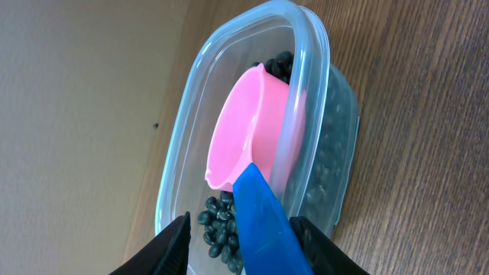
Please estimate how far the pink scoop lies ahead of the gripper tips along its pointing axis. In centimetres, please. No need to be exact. 3 centimeters
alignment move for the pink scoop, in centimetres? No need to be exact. 1 centimeter right / 3 centimeters up
